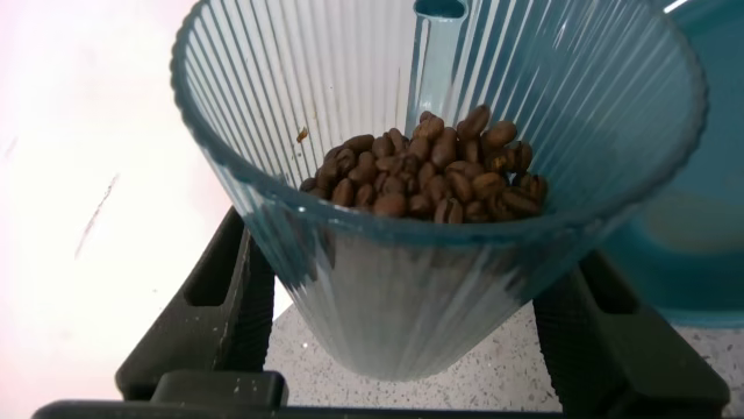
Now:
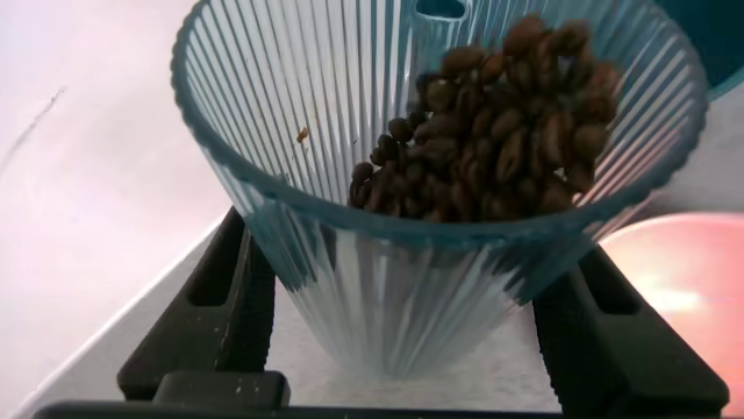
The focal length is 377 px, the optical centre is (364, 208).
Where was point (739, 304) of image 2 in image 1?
out of view
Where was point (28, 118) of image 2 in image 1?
[94, 203]
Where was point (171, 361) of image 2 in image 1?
on the gripper
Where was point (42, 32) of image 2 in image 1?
[88, 122]
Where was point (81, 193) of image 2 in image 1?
[158, 268]
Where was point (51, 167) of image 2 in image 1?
[125, 245]
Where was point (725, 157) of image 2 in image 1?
out of view
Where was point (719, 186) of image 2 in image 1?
out of view
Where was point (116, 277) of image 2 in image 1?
hidden
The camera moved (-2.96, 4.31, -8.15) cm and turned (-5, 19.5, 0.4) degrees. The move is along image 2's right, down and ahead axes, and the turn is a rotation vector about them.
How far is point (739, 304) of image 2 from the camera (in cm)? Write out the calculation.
Same point in image 1: out of view, so can't triangulate
Depth by eye ≈ 22.7 cm
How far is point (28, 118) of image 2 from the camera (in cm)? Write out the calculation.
Same point in image 1: (94, 203)
Lens distortion: small
With the camera's turn undone = (94, 203) rotated by (5, -19.5, -0.4) degrees = (-180, 164)
Disparity in x = -180 − 28 = -208 px
Pixels from centre = -180 − 364 = -544 px
Depth = (focal length × move right − pixels from centre × move ahead) ÷ disparity = (377 × (-2.96) − (-544) × (-8.15)) ÷ (-208) = (-1115.92 − 4433.6) ÷ (-208) = -5549.52 ÷ (-208) = 26.7 cm
